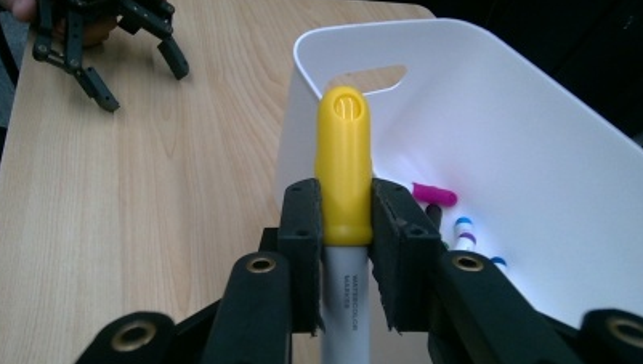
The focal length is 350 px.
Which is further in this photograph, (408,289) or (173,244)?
(173,244)

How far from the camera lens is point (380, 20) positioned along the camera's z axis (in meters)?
0.577

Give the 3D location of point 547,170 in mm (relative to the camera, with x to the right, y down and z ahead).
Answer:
(173, -9, 268)

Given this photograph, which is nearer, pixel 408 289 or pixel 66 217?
pixel 408 289

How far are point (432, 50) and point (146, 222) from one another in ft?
0.877

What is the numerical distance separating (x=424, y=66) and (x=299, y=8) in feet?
1.031

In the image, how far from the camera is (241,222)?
0.950ft

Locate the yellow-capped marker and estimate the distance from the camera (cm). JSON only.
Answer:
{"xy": [343, 162], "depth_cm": 11.1}

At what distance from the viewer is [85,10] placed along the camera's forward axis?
0.304m

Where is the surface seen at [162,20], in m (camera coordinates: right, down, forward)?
(-0.162, -0.166, 0.351)

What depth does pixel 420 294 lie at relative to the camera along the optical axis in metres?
0.076

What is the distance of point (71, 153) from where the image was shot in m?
0.290

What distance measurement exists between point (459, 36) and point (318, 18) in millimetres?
304

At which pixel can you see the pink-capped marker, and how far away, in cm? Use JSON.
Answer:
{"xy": [433, 193], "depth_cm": 33.2}

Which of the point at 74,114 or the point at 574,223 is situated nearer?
the point at 574,223

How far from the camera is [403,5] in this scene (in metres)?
0.633

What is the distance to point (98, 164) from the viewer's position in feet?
0.951

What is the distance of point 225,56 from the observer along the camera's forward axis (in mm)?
420

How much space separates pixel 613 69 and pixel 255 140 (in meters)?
1.908
